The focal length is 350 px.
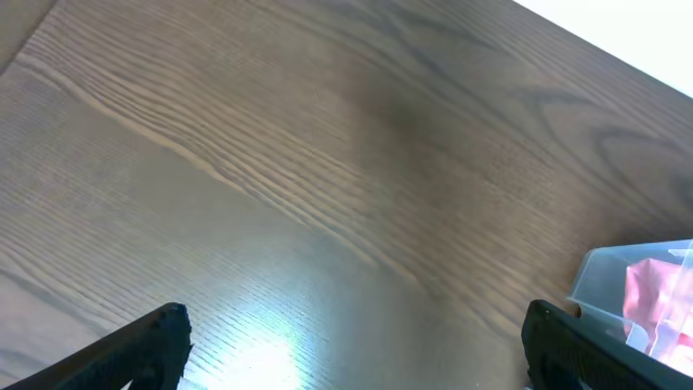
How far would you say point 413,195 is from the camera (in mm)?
385

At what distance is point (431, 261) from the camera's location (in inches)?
14.90

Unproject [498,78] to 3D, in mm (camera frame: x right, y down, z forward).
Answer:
(177, -137, 408)

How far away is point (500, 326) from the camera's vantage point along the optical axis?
0.376 metres

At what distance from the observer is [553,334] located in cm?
7.7

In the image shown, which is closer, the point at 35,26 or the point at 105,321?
the point at 105,321

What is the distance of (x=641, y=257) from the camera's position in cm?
33.8

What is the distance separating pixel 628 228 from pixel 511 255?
0.477ft

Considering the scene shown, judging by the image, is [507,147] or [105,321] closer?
[105,321]

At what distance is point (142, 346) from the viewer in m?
0.078

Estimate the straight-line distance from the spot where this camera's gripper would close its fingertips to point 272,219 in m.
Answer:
0.287

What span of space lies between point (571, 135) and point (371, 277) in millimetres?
285

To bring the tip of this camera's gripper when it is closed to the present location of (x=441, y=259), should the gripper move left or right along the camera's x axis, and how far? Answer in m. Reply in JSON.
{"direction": "right", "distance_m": 0.102}

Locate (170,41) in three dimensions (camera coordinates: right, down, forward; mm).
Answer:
(-196, -170, 386)

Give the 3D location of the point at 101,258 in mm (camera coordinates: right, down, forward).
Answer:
(-251, 64, 354)

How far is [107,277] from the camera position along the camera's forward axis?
0.353 m

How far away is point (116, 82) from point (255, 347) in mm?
317

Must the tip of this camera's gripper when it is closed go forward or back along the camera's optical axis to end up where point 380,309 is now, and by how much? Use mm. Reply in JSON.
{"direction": "forward", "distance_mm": 274}

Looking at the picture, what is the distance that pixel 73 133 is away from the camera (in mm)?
366

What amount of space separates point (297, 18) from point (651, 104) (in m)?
0.434

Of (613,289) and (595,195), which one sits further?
(595,195)

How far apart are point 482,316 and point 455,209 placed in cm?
11.8

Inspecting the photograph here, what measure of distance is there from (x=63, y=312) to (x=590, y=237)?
0.565m

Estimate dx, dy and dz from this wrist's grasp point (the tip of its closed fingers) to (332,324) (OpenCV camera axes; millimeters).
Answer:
(-14, 99, 268)

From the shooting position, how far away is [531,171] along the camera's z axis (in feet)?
1.308
